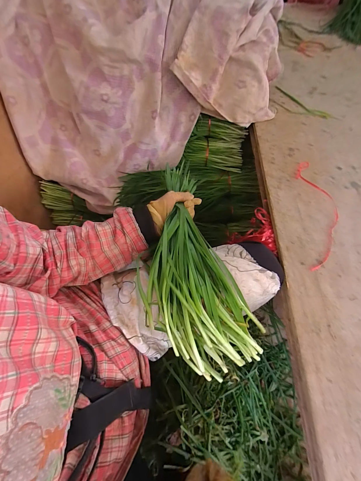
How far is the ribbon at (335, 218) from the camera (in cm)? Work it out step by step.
Edges: (303, 162), (320, 268)
Actual size ≈ 22.3 cm
Size in pixels = sqrt((320 - 303)^2 + (268 - 162)^2) = 107 px
Focal length ≈ 200 px
Distance = focal length * actual size / size in pixels = 200 * 22.3 / 107 = 41.7 cm
